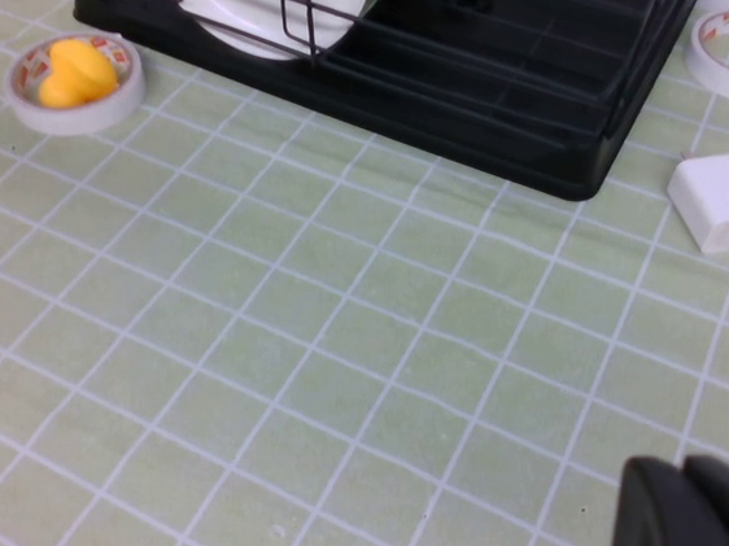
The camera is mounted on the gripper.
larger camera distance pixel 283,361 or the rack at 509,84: the rack at 509,84
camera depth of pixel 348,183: 50.5 centimeters
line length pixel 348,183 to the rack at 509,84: 12.2 centimeters
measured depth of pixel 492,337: 43.3 centimeters
